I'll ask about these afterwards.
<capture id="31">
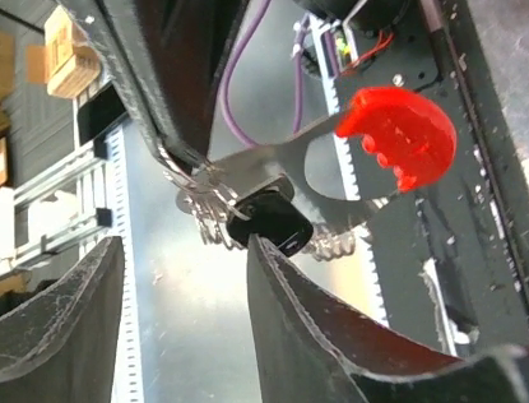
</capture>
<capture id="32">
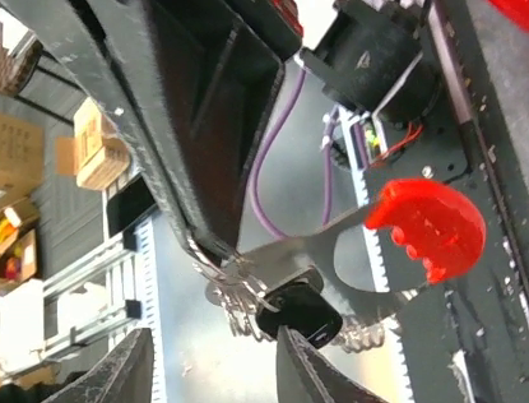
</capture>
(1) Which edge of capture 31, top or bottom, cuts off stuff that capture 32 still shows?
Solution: top
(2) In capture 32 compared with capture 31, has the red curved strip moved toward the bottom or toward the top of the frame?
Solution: toward the bottom
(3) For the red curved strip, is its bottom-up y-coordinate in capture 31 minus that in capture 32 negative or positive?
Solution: positive
